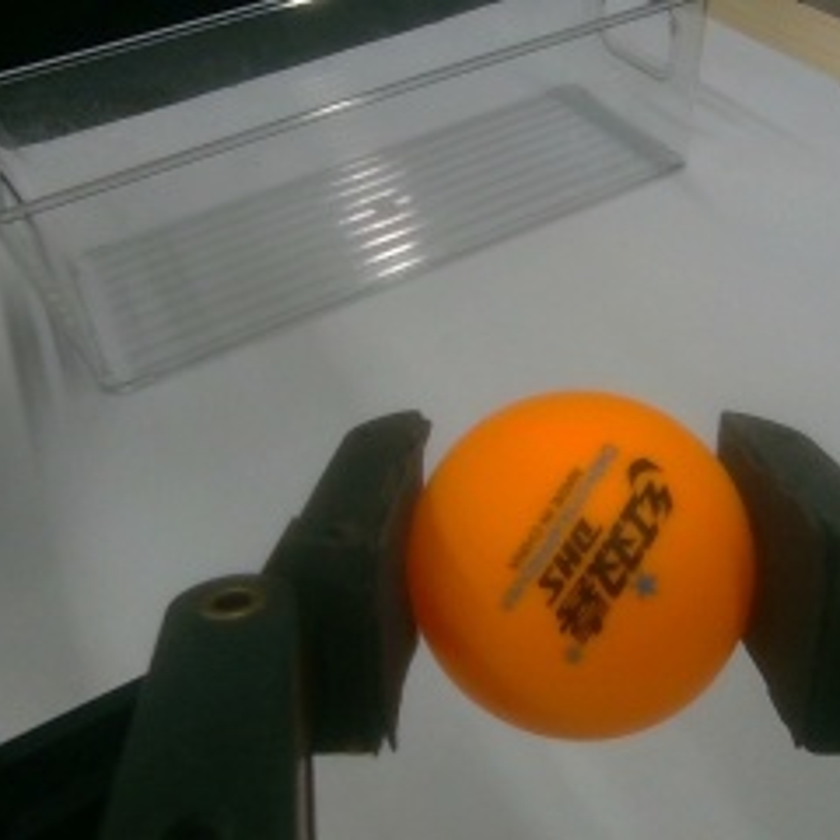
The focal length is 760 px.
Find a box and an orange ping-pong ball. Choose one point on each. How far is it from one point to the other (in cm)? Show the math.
Box: at (229, 169), depth ~ 23.0 cm
Orange ping-pong ball: at (579, 551), depth ~ 7.5 cm
Gap in the image plane ~ 12.7 cm
Depth gap = 23.0 - 7.5 = 15.5 cm
Total distance = sqrt(gap in the image plane**2 + depth gap**2) = sqrt(12.7**2 + 15.5**2) = 20.0 cm
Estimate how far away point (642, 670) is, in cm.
7.4
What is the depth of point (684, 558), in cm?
7.6
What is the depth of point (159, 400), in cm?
25.9
